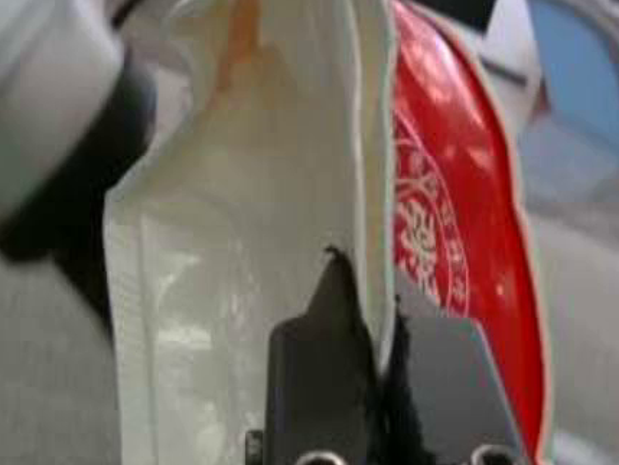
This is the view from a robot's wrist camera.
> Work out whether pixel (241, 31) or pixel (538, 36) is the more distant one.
Pixel (538, 36).
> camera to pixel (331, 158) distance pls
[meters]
0.134 m.
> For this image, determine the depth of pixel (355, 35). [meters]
0.126 m.
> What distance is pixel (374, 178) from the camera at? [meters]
0.121 m.
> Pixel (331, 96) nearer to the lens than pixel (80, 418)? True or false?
True.
